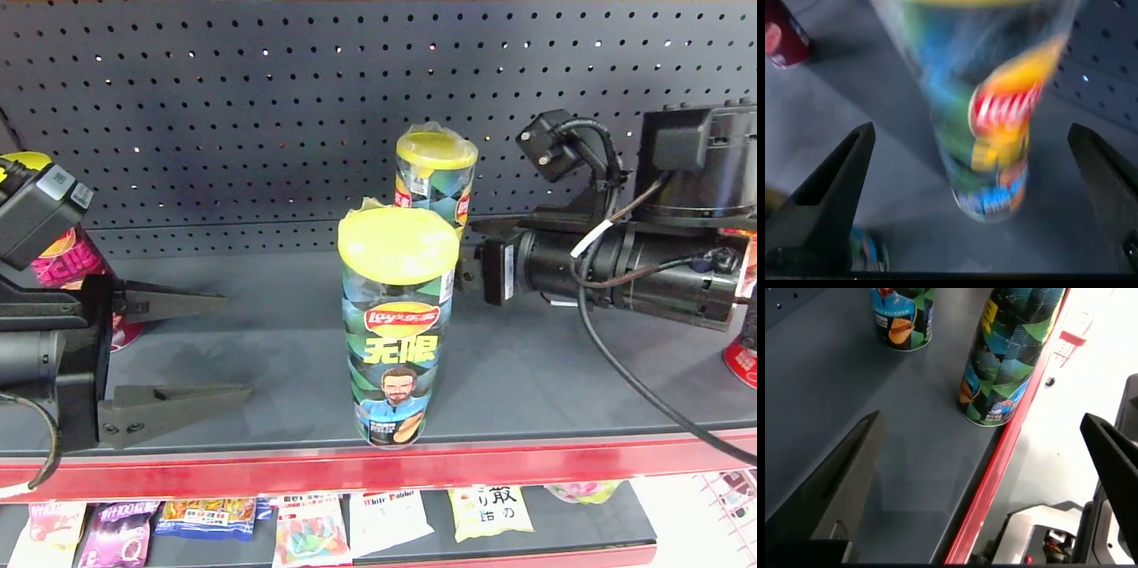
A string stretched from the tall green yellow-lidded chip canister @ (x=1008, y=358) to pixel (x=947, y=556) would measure 169 mm.
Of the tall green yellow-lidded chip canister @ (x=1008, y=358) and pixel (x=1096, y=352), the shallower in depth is the tall green yellow-lidded chip canister @ (x=1008, y=358).
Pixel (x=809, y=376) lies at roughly 274 mm from the camera.
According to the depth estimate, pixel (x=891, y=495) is 220 mm from the camera.
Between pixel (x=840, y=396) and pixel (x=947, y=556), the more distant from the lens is pixel (x=840, y=396).
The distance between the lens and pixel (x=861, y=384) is 273 mm.
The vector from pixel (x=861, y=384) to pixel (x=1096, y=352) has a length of 1915 mm.
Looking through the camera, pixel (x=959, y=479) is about 232 mm away.
